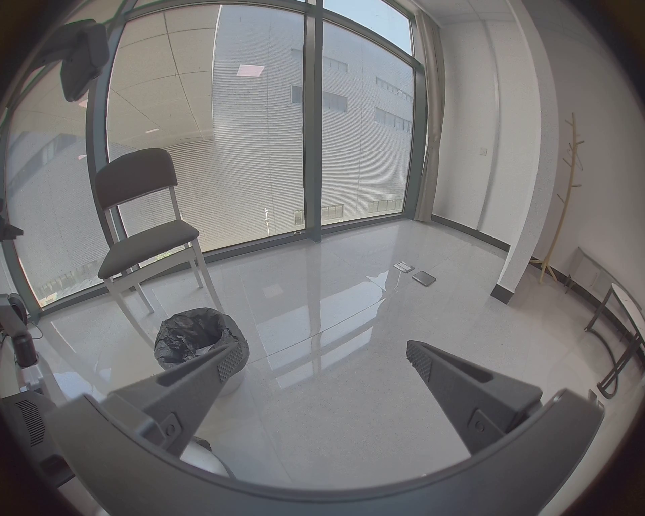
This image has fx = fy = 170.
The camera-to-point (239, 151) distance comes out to 3.4 ft.
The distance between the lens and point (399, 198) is 6.9 ft.
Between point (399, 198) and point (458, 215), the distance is 2.7 ft.
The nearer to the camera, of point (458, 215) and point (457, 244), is point (457, 244).
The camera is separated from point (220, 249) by 4.0 ft.
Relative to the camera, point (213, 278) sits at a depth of 3.3 ft.
